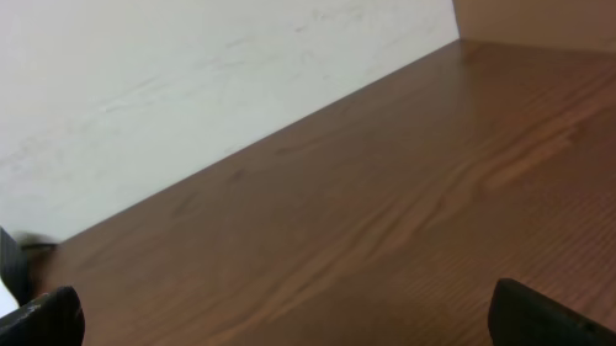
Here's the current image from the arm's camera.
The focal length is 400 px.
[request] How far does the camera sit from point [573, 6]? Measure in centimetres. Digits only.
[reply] 49.5
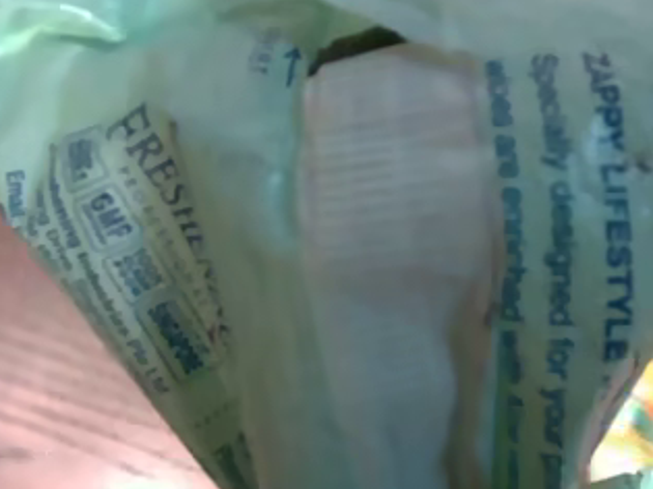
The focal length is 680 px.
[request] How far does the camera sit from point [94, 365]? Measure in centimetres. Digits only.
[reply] 27.7
